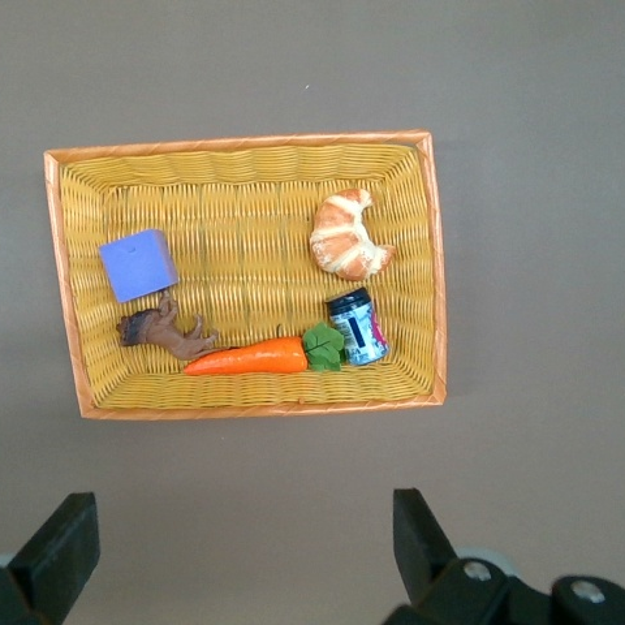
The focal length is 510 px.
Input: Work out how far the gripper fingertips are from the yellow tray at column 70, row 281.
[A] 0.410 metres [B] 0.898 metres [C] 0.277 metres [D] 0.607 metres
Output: A
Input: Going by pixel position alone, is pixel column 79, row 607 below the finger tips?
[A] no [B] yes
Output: B
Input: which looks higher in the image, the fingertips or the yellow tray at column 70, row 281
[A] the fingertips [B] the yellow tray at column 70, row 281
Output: B
